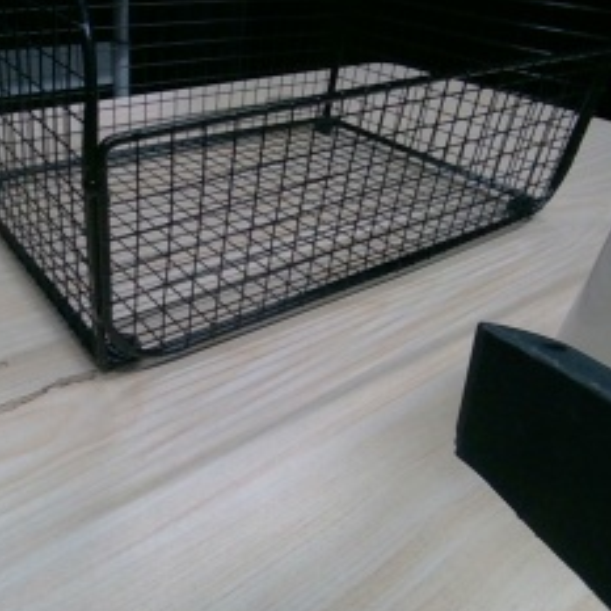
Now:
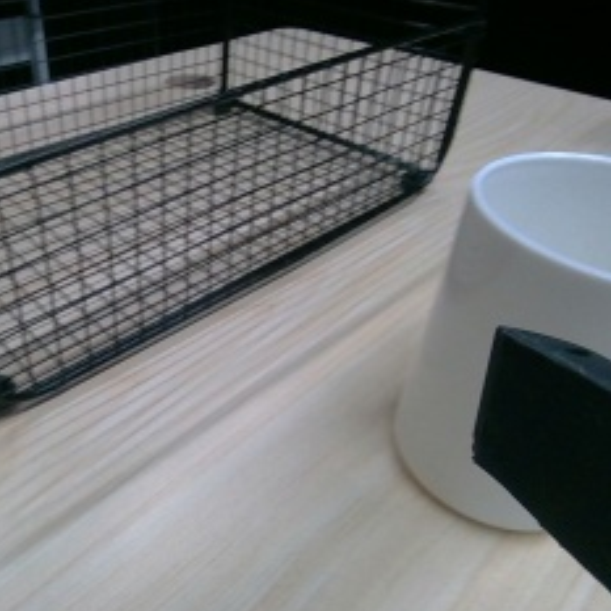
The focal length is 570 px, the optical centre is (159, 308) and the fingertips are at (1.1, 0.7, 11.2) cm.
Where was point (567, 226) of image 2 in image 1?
out of view
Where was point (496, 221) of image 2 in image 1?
out of view
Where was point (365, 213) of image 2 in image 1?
[474, 231]
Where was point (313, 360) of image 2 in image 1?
[428, 356]
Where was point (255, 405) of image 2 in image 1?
[373, 389]
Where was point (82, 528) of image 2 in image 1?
[208, 476]
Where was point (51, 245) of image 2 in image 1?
[176, 214]
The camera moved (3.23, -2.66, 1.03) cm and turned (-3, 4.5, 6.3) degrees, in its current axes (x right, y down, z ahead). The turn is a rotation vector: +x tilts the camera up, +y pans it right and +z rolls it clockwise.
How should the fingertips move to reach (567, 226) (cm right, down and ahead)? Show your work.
Same point in image 1: out of view, so can't triangulate
Estimated depth: about 17.8 cm
Right of the camera: about 12.9 cm
Down from the camera: about -2.6 cm
Offset = (right, down, depth) - fingertips = (12.9, -2.6, 17.8) - (1.1, 0.7, 11.2) = (11.8, -3.3, 6.6) cm
Between the fingers? no
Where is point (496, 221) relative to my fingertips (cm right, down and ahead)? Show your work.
Same point in image 1: out of view, so can't triangulate
Estimated depth: about 13.9 cm
Right of the camera = (x - centre x) * depth / focal length = (496 - 159) * 13.9 / 570 = 8.2 cm
Down from the camera = (y - centre y) * depth / focal length = (221 - 308) * 13.9 / 570 = -2.1 cm
Offset = (right, down, depth) - fingertips = (8.2, -2.1, 13.9) - (1.1, 0.7, 11.2) = (7.1, -2.8, 2.7) cm
Between the fingers? no
